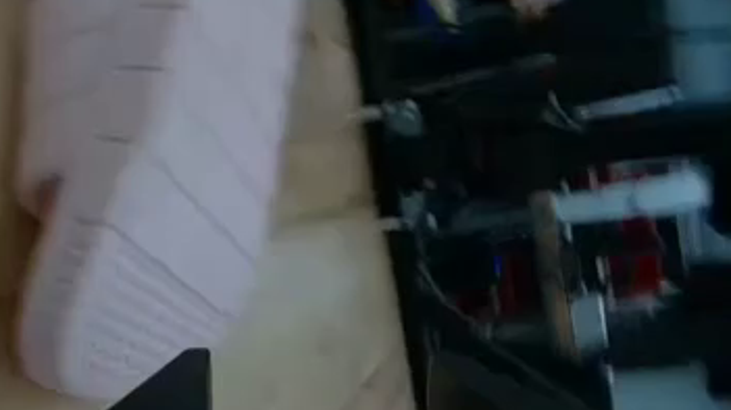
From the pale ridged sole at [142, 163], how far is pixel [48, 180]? 2.8 centimetres
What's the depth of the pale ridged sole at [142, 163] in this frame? 17.5 centimetres
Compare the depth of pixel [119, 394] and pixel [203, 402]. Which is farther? Pixel [119, 394]
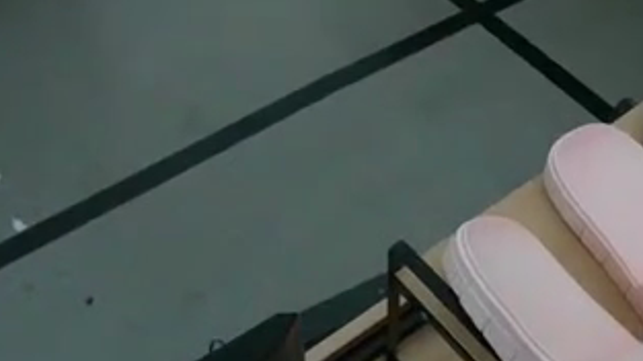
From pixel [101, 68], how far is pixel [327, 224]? 88.0 centimetres
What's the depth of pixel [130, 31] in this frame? 218.8 centimetres
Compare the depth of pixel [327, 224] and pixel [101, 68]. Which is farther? Pixel [101, 68]
